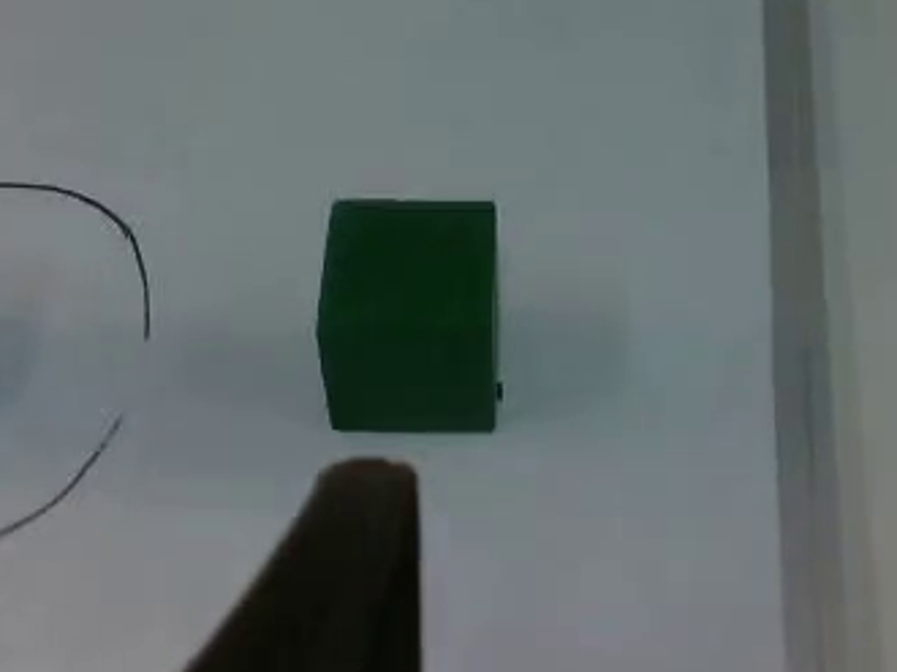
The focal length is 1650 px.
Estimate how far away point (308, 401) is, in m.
0.50
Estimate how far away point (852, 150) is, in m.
0.57
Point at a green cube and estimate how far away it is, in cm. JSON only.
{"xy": [411, 265], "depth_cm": 46.4}
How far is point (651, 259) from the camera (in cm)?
53.1
